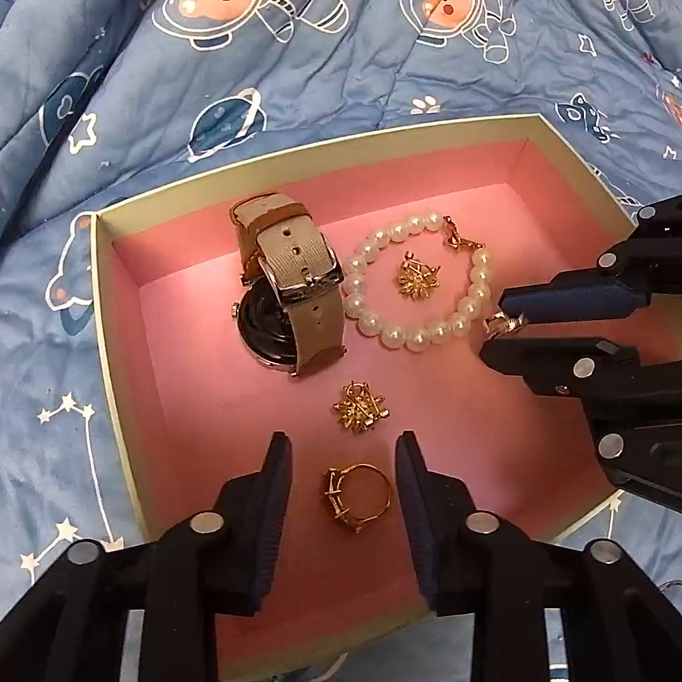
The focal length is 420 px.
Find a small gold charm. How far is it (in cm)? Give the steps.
Location: (359, 410)
Endpoints: (345, 387), (373, 426)
Apparent span = √((373 - 345)² + (426 - 387)²) = 48 px
Actual span ≈ 1.7 cm
Distance = focal length × actual span / apparent span = 420 × 1.7 / 48 = 14.9 cm
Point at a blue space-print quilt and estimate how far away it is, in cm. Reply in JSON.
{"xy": [131, 43], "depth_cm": 15.5}
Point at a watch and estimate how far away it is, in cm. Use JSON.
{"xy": [291, 321], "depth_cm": 11.6}
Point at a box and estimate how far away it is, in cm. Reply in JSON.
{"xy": [196, 410], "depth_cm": 14.4}
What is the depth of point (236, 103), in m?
0.20
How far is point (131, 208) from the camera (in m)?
0.13
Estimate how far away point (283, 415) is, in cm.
14.6
